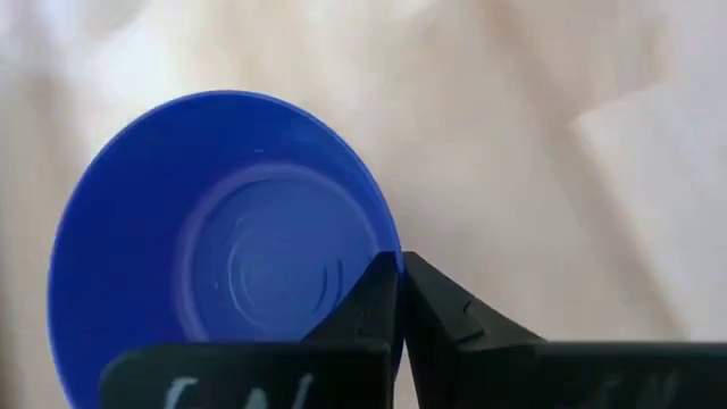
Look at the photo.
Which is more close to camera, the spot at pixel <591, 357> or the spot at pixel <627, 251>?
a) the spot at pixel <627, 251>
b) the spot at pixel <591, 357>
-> b
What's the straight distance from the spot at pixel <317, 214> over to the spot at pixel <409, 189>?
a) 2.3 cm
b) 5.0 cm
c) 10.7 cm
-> b
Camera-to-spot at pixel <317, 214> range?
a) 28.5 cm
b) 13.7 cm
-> b
